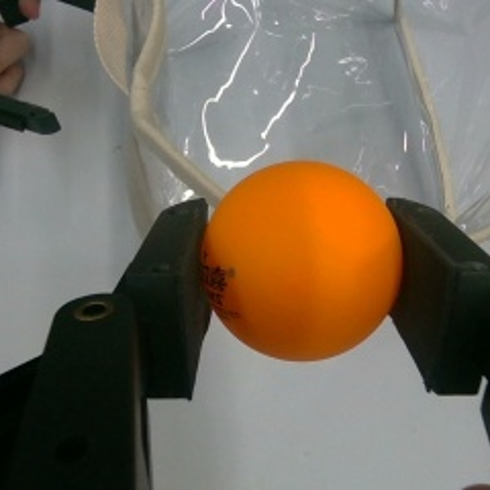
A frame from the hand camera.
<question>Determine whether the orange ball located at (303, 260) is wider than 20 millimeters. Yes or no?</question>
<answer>yes</answer>
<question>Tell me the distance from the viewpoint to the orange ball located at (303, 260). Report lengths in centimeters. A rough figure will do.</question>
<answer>Close to 8 centimeters.</answer>
